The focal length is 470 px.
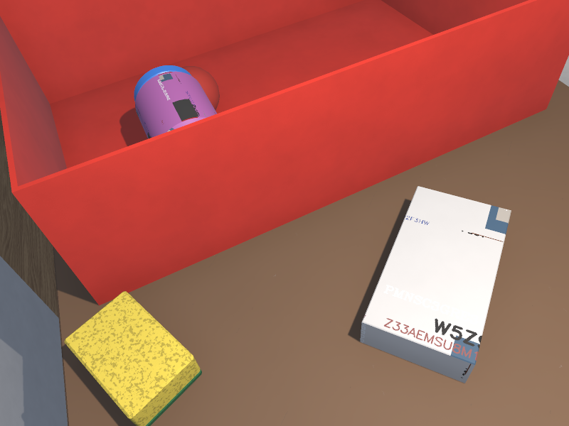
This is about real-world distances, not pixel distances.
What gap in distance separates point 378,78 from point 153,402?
1.144 ft

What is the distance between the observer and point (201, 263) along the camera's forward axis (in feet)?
1.65

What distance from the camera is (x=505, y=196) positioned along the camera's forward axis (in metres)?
0.53

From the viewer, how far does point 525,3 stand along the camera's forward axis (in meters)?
0.47

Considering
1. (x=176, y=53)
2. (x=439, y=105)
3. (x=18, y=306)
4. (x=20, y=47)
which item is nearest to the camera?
(x=439, y=105)

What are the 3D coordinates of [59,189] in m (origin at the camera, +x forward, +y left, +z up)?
(0.367, 0.176, 0.019)

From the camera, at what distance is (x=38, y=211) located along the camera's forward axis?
37.2 cm

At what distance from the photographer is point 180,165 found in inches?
15.96

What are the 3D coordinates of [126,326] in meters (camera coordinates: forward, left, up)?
(0.420, 0.142, -0.102)

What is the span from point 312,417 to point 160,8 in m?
0.60

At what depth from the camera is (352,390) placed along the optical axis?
15.81 inches

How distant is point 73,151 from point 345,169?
37.9cm

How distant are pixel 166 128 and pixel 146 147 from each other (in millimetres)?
119

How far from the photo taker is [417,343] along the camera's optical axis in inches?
15.14

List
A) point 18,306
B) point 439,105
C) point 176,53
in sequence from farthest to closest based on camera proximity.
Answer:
point 18,306, point 176,53, point 439,105

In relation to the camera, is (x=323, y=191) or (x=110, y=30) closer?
(x=323, y=191)

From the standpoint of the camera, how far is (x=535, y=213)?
1.667 feet

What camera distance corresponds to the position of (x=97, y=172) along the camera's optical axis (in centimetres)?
37.3

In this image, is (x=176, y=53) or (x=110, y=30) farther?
(x=176, y=53)

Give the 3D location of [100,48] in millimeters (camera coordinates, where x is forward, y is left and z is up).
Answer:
(699, 274, 246)

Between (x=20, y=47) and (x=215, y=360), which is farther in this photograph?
(x=20, y=47)

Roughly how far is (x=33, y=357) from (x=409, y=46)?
38.55 inches

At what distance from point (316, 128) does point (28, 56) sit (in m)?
0.47
